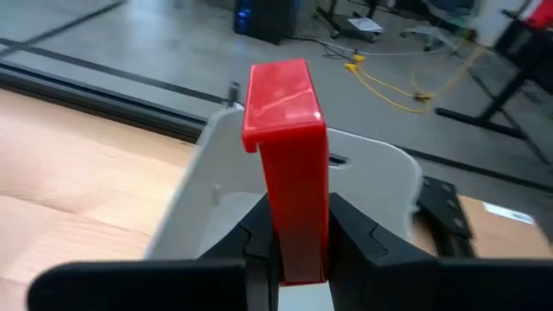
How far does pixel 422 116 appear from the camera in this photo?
6.957ft

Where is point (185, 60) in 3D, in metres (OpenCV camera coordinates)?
(-0.662, -0.688, 2.063)

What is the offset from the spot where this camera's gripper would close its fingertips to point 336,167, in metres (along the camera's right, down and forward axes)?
(0.035, -0.008, 0.101)

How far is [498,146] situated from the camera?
200.2cm

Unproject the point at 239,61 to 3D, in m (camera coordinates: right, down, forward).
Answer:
(-0.278, -0.721, 2.206)

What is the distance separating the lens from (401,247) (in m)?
0.063

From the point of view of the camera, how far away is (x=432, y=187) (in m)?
0.257

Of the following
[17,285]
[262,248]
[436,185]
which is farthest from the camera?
[436,185]

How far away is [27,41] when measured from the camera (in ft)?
5.964

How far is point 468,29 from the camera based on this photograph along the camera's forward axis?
3.370 meters

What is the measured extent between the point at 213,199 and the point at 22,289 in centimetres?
11.9

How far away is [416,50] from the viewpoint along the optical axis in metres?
3.221

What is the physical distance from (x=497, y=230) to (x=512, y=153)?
7.365ft

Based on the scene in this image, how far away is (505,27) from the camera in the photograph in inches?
130.08

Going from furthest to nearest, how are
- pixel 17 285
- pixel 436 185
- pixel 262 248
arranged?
1. pixel 436 185
2. pixel 17 285
3. pixel 262 248

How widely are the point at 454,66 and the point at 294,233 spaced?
3785 millimetres

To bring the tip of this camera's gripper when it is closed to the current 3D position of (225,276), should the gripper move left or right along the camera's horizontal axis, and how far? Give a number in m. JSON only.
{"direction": "left", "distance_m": 0.017}

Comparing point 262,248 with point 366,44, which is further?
point 366,44

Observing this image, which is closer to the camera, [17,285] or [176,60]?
[17,285]

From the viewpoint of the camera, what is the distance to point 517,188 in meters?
1.686

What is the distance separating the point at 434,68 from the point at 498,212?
3.154 meters

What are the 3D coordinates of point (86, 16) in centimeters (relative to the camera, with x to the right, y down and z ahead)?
(-151.5, -109.9, 224.0)

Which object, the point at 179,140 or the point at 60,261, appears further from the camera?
the point at 179,140

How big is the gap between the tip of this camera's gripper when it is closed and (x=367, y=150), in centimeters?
10.3

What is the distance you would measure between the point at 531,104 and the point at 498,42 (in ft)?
3.620

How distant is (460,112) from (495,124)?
26.9 cm

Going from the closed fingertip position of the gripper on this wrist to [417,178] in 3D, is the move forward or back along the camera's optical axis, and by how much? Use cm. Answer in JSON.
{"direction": "forward", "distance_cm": 7.3}
